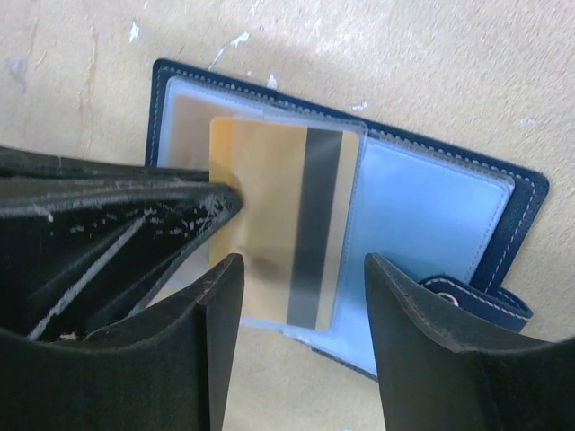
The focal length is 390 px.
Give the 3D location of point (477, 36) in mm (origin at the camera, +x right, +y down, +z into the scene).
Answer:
(60, -57, 120)

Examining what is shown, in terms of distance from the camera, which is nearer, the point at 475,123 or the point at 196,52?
the point at 475,123

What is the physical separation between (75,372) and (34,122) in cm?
21.8

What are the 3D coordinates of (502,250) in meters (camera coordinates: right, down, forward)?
(0.076, 0.012, 0.133)

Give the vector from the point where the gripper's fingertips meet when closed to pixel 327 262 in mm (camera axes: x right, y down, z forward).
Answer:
(10, 2, 11)

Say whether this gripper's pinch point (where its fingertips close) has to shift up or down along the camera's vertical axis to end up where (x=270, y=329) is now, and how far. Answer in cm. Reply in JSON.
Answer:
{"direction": "down", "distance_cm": 3.7}

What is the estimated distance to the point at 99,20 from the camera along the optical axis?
18.2cm

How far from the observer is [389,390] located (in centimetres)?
10.6

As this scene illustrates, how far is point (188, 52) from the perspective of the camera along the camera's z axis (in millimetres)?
167

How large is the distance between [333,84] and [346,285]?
0.262 ft

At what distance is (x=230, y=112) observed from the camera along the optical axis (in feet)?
0.538

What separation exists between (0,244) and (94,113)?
0.364 ft

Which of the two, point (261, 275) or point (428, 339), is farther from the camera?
point (261, 275)

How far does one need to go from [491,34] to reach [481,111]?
0.077 ft

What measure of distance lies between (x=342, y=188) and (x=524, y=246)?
0.219 ft

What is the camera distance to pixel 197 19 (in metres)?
0.161

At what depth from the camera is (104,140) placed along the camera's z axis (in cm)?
20.1

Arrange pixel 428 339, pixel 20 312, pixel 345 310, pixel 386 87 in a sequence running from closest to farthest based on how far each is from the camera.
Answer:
pixel 428 339 < pixel 20 312 < pixel 386 87 < pixel 345 310

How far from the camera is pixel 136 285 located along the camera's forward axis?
0.140m

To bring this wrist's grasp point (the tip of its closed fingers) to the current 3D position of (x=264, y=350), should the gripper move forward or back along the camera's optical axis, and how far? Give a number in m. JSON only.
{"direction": "forward", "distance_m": 0.044}

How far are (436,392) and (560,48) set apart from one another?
10.8cm

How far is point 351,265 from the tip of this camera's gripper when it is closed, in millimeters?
22

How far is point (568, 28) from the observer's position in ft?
0.360

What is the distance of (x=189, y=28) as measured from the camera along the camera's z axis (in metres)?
0.164

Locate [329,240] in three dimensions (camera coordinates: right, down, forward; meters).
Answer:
(0.017, 0.010, 0.156)

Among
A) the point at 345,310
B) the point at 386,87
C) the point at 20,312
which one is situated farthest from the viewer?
the point at 345,310

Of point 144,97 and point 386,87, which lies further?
point 144,97
